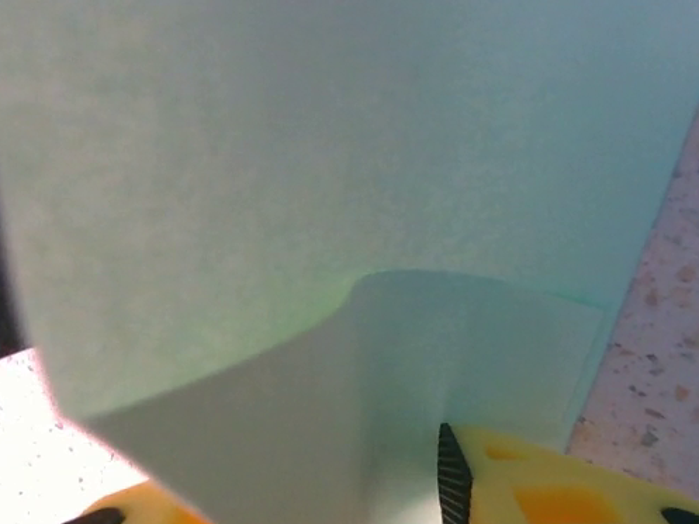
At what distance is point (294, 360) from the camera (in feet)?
0.25

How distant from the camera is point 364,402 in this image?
8.5 centimetres

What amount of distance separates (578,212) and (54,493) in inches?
7.40

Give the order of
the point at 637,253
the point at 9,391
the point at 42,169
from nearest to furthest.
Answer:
1. the point at 42,169
2. the point at 637,253
3. the point at 9,391

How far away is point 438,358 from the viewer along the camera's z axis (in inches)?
3.50

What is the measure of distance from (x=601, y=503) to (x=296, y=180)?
5.6cm

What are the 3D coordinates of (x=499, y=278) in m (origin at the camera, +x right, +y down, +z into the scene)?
(0.024, 0.003, 0.086)

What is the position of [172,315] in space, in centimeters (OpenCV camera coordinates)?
(-2.2, 0.6, 6.9)

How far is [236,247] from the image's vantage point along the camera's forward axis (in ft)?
0.24

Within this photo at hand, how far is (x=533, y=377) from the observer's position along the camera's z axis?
0.297 ft

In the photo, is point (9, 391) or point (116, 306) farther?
point (9, 391)

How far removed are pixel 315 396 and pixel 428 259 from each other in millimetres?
26

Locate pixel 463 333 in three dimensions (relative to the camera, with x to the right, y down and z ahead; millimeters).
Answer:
(18, 12, 89)

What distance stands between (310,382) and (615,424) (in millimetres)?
51

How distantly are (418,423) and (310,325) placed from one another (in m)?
0.03

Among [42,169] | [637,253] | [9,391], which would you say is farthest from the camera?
[9,391]

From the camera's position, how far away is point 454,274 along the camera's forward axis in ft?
0.28

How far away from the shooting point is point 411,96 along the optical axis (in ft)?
0.26

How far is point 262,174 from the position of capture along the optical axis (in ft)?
0.24

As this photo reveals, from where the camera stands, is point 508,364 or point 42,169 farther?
point 508,364

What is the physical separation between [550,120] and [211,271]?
5.3 centimetres

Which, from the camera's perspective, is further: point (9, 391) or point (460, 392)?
point (9, 391)

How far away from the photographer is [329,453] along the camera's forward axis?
0.261 ft
